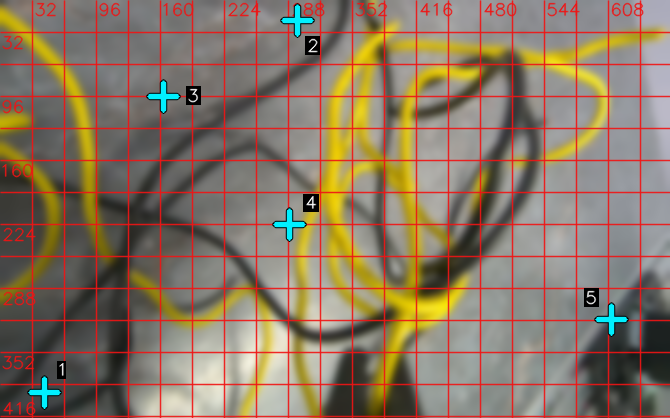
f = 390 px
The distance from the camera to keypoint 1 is 126 mm.
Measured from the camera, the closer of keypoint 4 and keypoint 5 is keypoint 4.
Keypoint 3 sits 142 mm from the camera.
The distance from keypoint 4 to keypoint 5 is 355 mm.
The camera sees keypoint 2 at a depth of 173 mm.
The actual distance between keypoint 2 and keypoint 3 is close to 69 mm.
